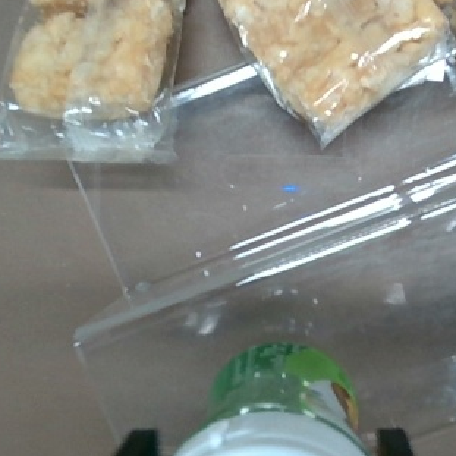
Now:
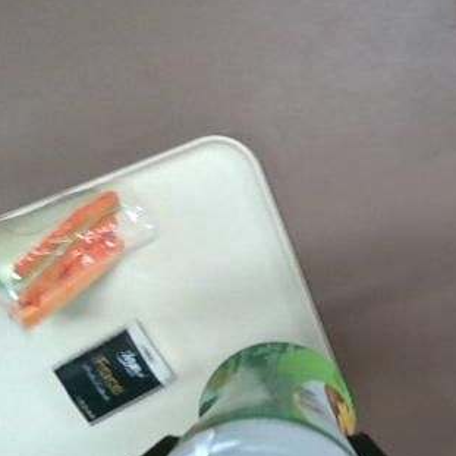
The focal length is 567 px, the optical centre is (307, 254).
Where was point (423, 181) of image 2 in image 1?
out of view
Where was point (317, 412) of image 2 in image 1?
moved
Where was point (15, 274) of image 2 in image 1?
out of view
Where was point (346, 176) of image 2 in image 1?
out of view
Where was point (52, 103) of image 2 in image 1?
out of view
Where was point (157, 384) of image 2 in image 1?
out of view
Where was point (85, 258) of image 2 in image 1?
out of view
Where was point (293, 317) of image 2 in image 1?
out of view
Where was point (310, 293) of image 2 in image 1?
out of view
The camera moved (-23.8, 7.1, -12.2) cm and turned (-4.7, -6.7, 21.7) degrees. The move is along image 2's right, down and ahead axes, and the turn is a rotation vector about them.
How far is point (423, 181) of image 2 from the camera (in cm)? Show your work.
Same point in image 1: out of view, so can't triangulate
Depth ≈ 41.7 cm
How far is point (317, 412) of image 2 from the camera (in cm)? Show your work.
Same point in image 1: it moved, so can't triangulate
Depth ≈ 13.3 cm
